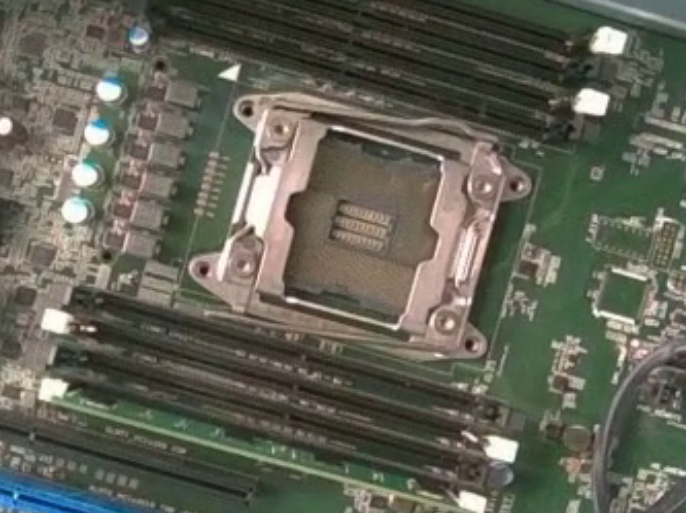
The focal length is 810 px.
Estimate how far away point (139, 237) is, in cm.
27.0
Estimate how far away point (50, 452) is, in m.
0.27
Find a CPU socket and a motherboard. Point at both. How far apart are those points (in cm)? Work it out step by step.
CPU socket: at (369, 209), depth: about 27.4 cm
Motherboard: at (305, 233), depth: about 27.3 cm
Gap in the image plane: about 2.3 cm
Depth gap = 27.4 - 27.3 = 0.1 cm
Straight-line distance = sqrt(gap in the image plane^2 + depth gap^2) = sqrt(2.3^2 + 0.1^2) = 2.3 cm
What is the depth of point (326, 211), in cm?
27.3
